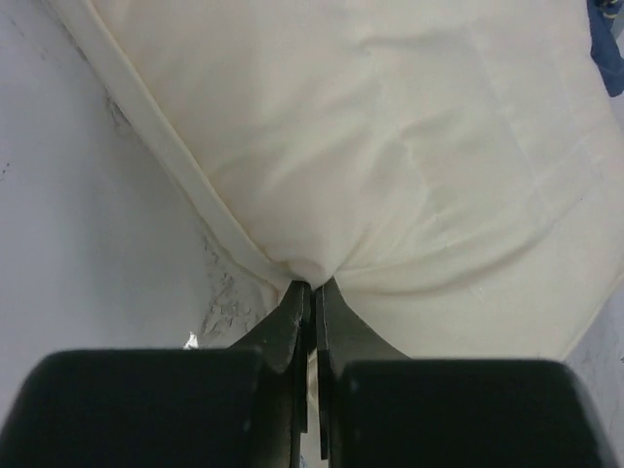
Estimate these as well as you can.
### What distance separates the point at (240,305) from the camera in cm? No need to be exact.
19 cm

### What distance separates the point at (137,96) from the camera in cm? No need to be exact.
14 cm

### What distance separates the point at (215,184) from the camera in cm? No need to be exact.
14 cm

### What distance separates the point at (236,28) from the camera in cm? No need to be exact.
14 cm

